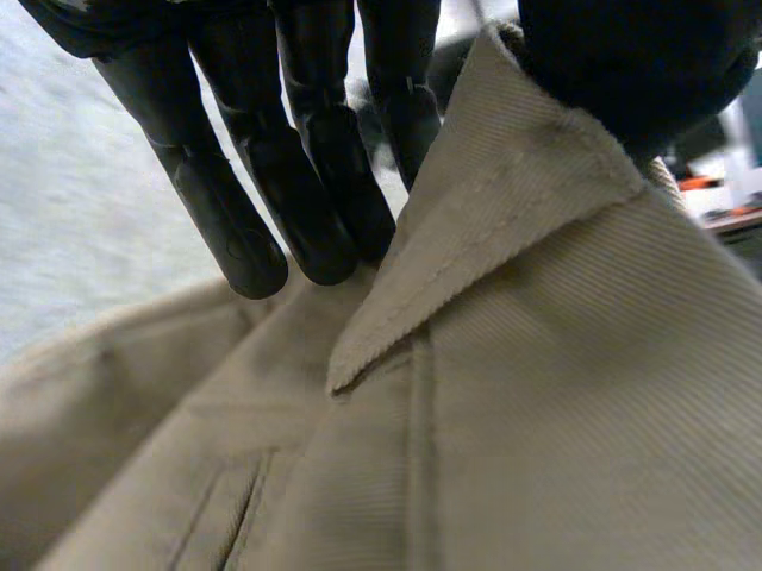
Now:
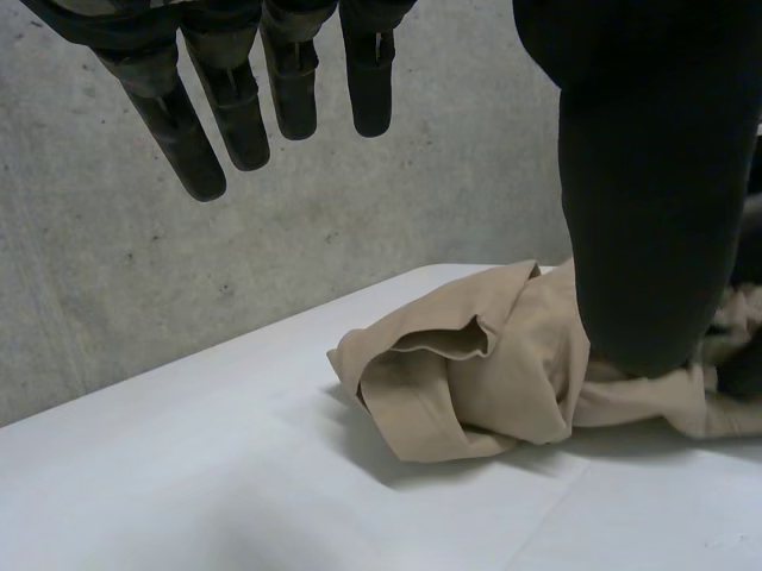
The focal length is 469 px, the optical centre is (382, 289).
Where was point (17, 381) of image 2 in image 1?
out of view
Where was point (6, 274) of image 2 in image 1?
out of view
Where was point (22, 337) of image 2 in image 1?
out of view
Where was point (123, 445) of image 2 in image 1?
out of view
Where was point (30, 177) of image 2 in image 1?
out of view
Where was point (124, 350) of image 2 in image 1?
out of view
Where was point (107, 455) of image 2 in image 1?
out of view
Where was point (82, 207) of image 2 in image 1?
out of view
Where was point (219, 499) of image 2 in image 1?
out of view
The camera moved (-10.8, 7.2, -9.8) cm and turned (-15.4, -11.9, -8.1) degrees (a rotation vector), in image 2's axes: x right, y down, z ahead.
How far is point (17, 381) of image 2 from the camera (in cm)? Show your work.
In image 1: out of view, so can't triangulate
Depth: about 52.5 cm
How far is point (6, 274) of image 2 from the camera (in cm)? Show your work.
In image 1: out of view, so can't triangulate
Depth: about 51.4 cm
